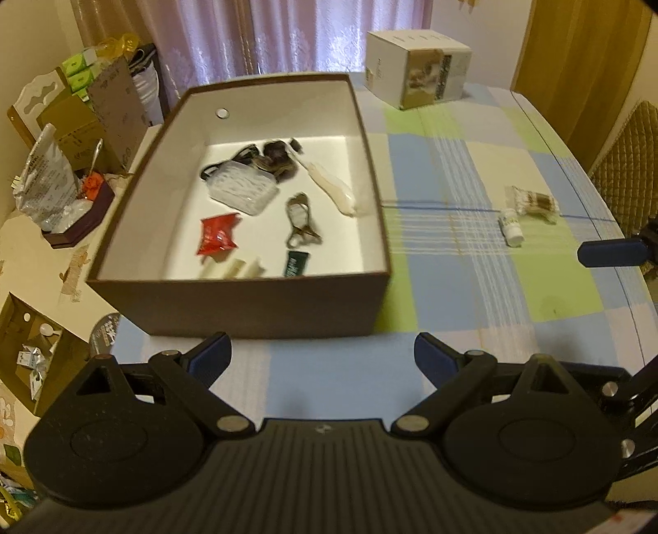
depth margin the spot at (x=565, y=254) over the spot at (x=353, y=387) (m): 0.076
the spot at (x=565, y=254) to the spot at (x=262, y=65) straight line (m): 1.502
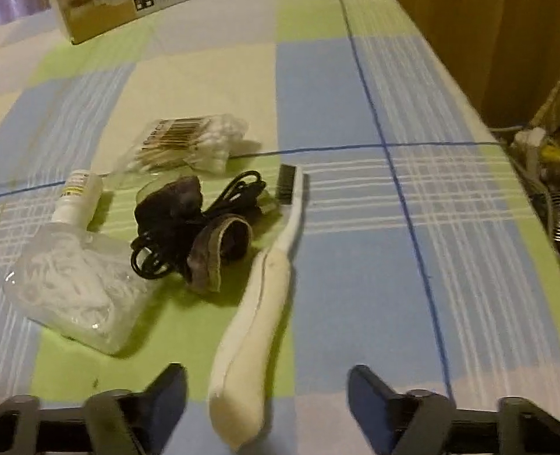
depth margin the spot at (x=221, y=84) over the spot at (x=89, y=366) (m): 0.161
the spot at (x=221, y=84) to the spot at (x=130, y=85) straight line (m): 0.095
